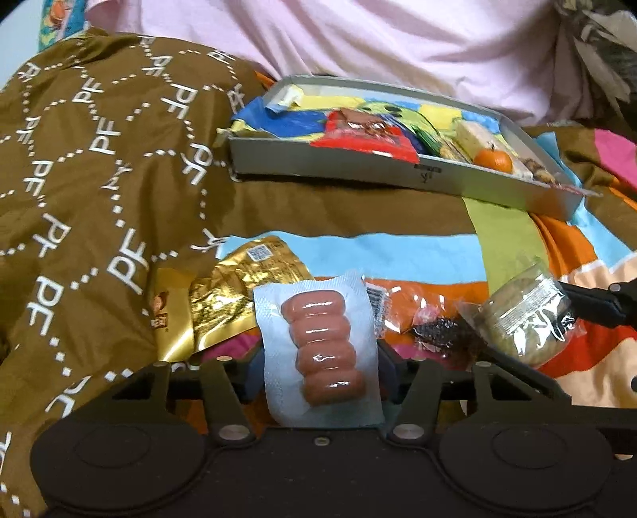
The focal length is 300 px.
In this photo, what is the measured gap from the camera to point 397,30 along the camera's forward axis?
32.0cm

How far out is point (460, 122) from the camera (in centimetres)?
29.4

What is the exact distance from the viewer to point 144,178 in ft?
0.523

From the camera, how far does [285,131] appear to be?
0.952 ft

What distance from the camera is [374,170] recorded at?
22.5 cm

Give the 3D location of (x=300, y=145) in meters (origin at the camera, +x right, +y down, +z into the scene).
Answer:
(-0.017, -0.099, 0.213)

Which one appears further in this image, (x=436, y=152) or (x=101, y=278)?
(x=436, y=152)

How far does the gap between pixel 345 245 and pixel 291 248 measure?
37 mm

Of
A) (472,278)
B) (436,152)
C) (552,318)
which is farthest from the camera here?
(436,152)

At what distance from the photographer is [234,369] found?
101 millimetres

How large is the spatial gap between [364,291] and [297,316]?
3.9 cm

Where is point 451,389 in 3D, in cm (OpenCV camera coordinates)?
(4.2, 3.7, 8.5)

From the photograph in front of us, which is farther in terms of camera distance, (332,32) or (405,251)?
(332,32)

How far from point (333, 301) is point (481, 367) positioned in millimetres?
84

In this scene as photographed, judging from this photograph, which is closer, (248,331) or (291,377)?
(291,377)

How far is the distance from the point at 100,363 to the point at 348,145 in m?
0.206

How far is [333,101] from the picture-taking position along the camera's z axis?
0.371m

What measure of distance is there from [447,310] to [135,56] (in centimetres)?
36.6

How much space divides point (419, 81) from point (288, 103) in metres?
0.194

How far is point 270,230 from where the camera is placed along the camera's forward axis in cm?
22.3

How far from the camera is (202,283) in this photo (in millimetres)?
163

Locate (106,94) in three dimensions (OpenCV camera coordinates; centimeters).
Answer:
(-19.5, -16.3, 17.8)

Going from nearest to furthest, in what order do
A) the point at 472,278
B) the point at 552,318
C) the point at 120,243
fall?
the point at 552,318, the point at 120,243, the point at 472,278
